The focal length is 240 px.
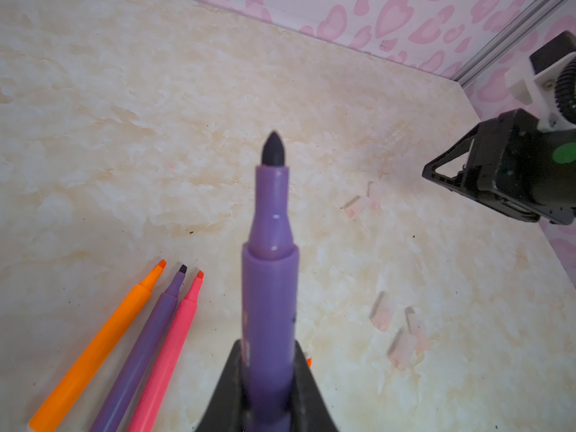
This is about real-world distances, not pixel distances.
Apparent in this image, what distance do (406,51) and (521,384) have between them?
1.976 feet

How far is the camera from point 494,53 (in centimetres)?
61.7

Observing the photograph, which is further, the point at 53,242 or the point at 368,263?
the point at 368,263

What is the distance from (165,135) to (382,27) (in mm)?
505

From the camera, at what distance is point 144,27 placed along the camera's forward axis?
0.299m

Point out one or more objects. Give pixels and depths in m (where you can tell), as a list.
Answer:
- beige table (382, 316): 0.285 m
- purple pen (270, 262)

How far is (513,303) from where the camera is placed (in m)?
0.398

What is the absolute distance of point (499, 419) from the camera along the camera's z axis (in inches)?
11.94

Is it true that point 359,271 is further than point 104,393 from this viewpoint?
Yes

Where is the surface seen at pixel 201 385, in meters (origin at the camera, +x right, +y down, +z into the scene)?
(-0.070, 0.126, 0.187)

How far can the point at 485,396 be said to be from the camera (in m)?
0.307

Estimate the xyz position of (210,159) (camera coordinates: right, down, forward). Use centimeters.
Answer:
(-8.9, -5.9, 26.7)

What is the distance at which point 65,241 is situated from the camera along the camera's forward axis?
0.592 feet

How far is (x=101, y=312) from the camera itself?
0.174m

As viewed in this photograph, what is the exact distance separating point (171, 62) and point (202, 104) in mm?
69

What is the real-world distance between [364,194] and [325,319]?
17.4cm

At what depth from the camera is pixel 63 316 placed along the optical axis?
0.164 m

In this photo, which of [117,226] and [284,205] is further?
[117,226]
